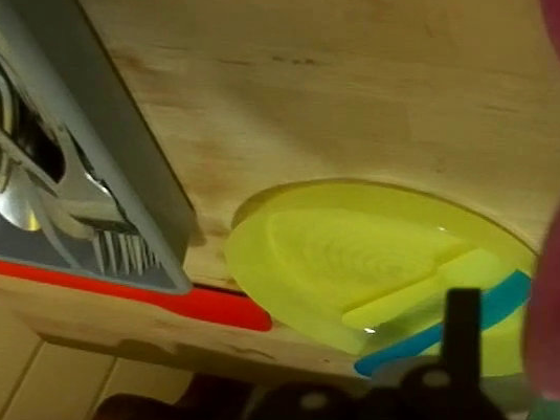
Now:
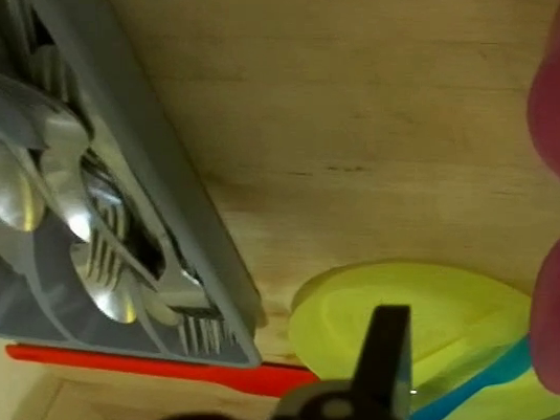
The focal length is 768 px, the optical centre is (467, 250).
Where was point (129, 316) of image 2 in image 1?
[32, 224]
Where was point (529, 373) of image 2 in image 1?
[509, 322]
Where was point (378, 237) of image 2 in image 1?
[334, 151]
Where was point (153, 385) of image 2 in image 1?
[81, 301]
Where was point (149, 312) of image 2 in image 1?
[52, 221]
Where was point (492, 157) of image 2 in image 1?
[481, 59]
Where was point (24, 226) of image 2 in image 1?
out of view
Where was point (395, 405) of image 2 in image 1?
on the gripper
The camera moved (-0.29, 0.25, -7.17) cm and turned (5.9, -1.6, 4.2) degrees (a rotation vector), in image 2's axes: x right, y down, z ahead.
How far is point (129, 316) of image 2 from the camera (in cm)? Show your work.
In image 1: (32, 224)
Lens distortion: small
With the camera's turn undone = (32, 224) rotated by (-5.9, 1.6, -4.2) degrees = (60, 334)
Disparity in x = 60 - 129 = -69 px
Pixels from centre = 60 - 467 = -407 px
Depth = (focal length · move right - pixels from centre · move ahead) / disparity = (768 · (-0.29) - (-407) · (-7.17)) / (-69) = (-222.72 - 2918.19) / (-69) = -3140.91 / (-69) = 45.5 cm
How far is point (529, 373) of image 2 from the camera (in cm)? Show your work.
In image 1: (509, 322)
Lens distortion: small
With the camera's turn undone = (509, 322) rotated by (-5.9, 1.6, -4.2) degrees = (540, 399)
Disparity in y = 399 - 373 = 26 px
Pixels from centre = 399 - 250 = 149 px
Depth = (focal length · move down - pixels from centre · move ahead) / disparity = (768 · 0.25 - 149 · (-7.17)) / 26 = (192 - (-1068.33)) / 26 = 1260.33 / 26 = 48.5 cm
